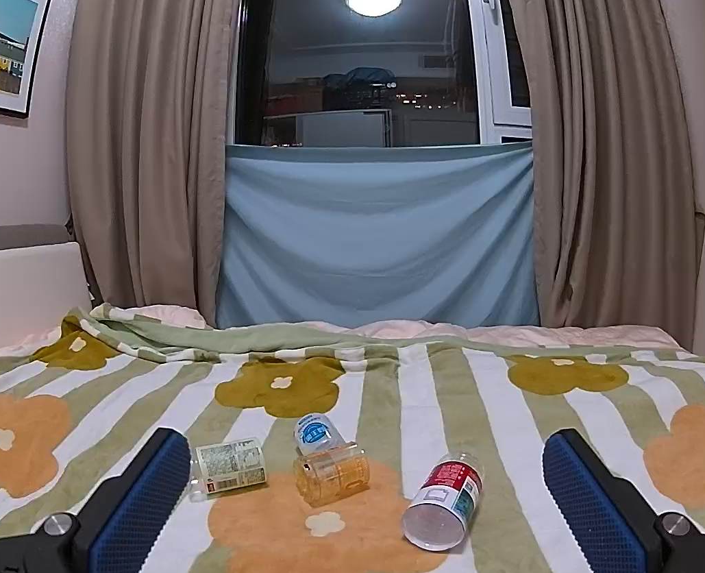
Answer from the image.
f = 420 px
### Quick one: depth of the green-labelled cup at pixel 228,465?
46.7 centimetres

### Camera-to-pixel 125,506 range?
7.3 centimetres

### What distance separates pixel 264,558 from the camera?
35.1 centimetres

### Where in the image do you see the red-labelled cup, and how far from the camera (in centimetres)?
444,501, 35.9 centimetres

